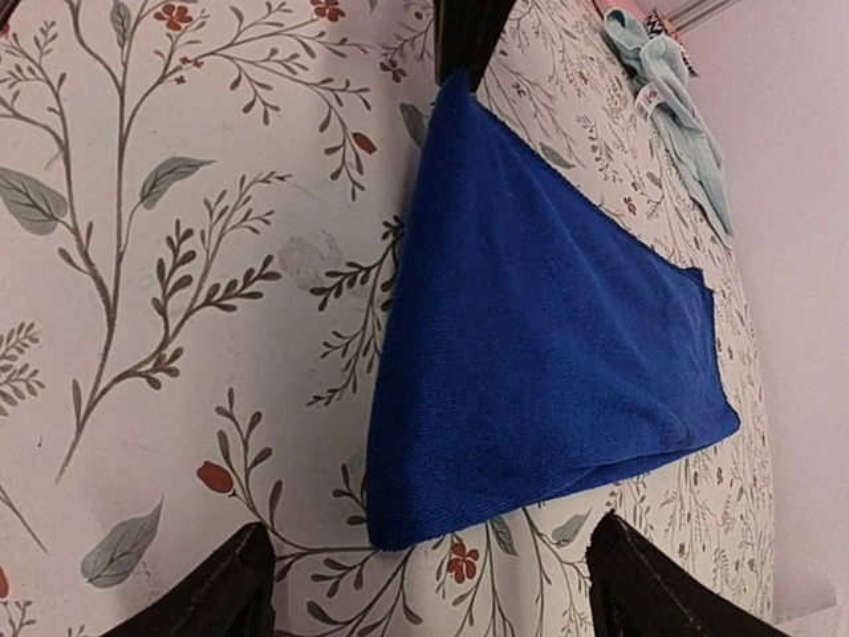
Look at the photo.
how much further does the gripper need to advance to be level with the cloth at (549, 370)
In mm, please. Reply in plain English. The forward offset of the cloth at (549, 370) from the gripper's fingertips along the gripper's pointing direction is 92 millimetres.
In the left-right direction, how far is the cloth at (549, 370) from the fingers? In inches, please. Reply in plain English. Relative to the jaws, the side-to-side position of the cloth at (549, 370) is 2.0 inches right.
